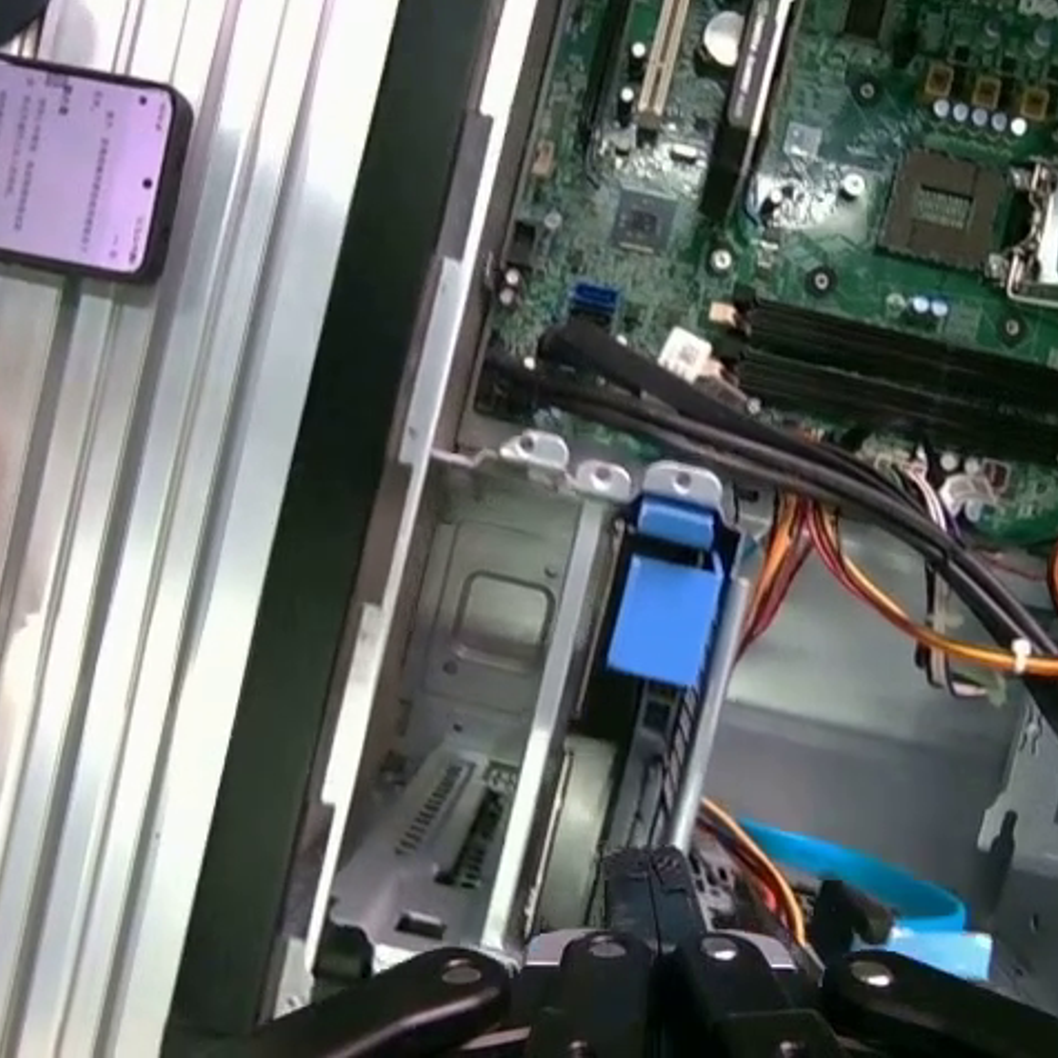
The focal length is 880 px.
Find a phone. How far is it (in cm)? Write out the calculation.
Position in the image: (25, 158)
Opposite edges: (6, 259), (40, 64)
Span in the image = sqrt((40 - 6)^2 + (259 - 64)^2) = 198 px
Real span ≈ 7.8 cm
Depth = focal length * real span / span in the image = 880 * 7.8 / 198 = 34.7 cm
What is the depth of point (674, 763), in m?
0.206
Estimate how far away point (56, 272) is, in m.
0.347
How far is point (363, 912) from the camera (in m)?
0.208
